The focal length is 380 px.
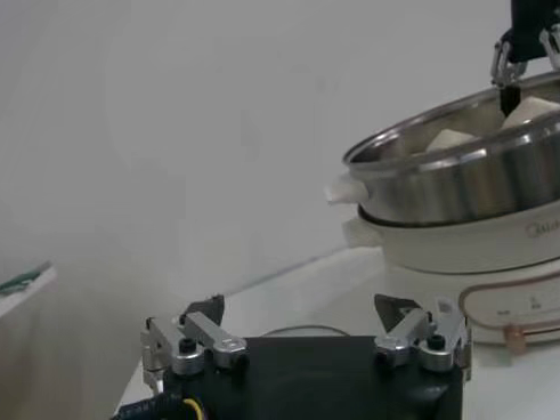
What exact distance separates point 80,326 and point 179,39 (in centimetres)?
62.0

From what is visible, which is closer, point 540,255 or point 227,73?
point 540,255

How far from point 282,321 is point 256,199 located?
259mm

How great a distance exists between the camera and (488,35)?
70.6 cm

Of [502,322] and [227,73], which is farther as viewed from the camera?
[227,73]

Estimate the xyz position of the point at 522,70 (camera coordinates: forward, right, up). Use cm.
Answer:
(45.4, 29.7, 17.0)

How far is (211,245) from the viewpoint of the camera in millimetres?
770

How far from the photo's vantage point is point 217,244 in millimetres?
770

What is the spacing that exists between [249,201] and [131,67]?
12.94 inches

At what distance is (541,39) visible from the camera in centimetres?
40.5

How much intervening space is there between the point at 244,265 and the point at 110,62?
0.463 metres

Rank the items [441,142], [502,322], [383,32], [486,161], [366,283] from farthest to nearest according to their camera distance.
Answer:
[383,32]
[366,283]
[441,142]
[502,322]
[486,161]

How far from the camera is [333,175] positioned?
75.4 centimetres

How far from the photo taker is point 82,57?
2.223 ft

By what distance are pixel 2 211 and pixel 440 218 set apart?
0.789 meters

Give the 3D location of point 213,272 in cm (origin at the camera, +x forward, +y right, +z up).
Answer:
(78.3, -13.8, -13.0)

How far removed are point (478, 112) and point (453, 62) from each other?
23.9 centimetres

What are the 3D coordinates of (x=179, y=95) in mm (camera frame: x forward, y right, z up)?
(703, -188, 214)

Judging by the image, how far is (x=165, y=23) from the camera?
0.674 meters

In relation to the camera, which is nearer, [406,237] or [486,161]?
[486,161]

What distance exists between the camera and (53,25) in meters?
0.663

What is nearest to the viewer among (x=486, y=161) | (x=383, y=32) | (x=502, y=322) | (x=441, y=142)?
(x=486, y=161)

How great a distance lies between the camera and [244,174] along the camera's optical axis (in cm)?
74.2
